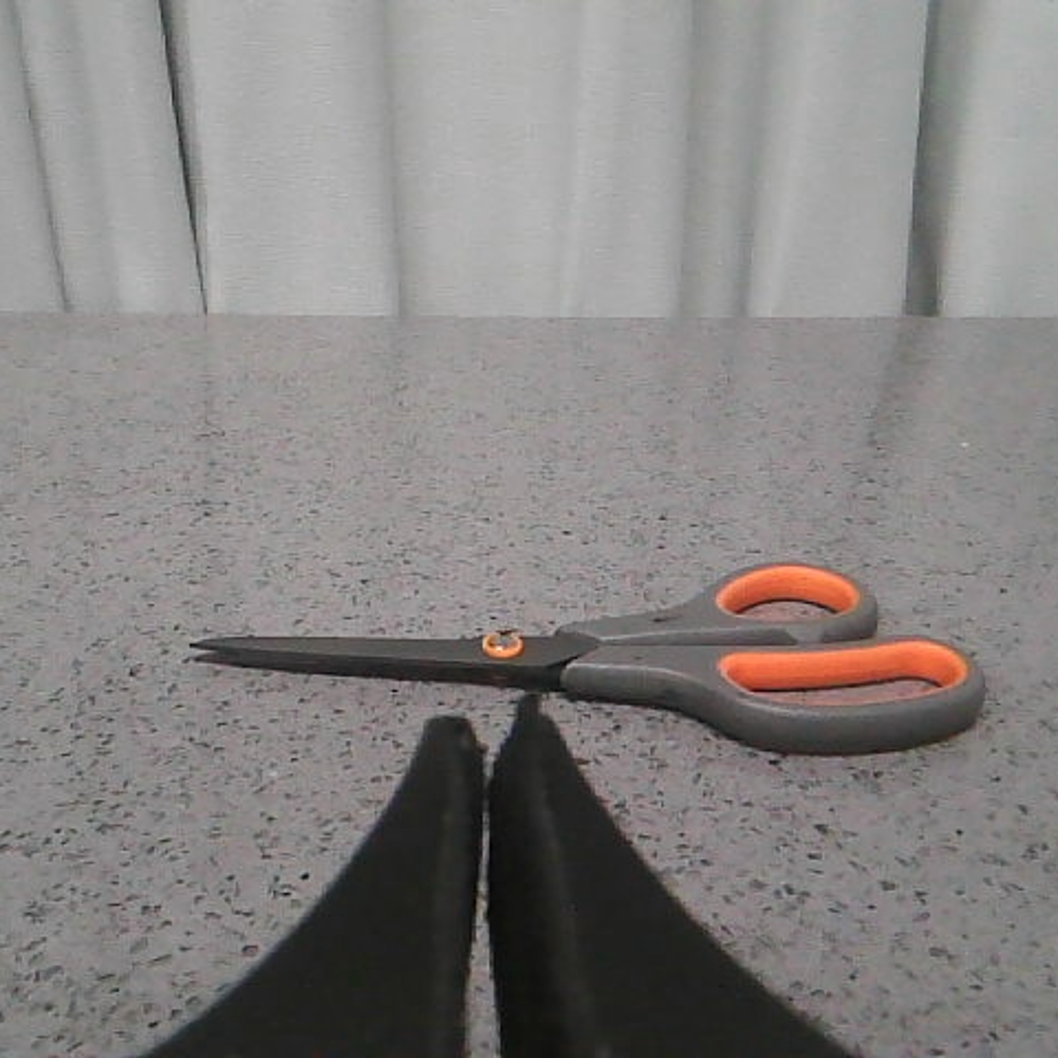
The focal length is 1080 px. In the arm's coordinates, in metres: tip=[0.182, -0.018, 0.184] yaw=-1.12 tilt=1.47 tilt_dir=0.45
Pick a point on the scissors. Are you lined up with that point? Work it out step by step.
Scissors: at (668, 655)
Going straight down, the gripper lands: below the image
Gap right in the image ~ 0.050 m
Gap up in the image ~ 0.138 m
Image right, in the arm's axes = (cos(yaw), sin(yaw)) = (cos(-1.12), sin(-1.12)) = (0.436, -0.900)
Image up, in the arm's axes = (-sin(yaw), cos(yaw)) = (0.900, 0.436)
Move = gap right * image right + gap up * image up = 0.050 * (0.436, -0.900) + 0.138 * (0.900, 0.436) = (0.146, 0.015) m
New position = tip + move = (0.182, -0.018) + (0.146, 0.015) = (0.328, -0.003) m
Distance to move = sqrt(0.146**2 + 0.015**2) = 0.147 m
Lined up (within 0.02 m)? 0.147 >= 0.02, so no
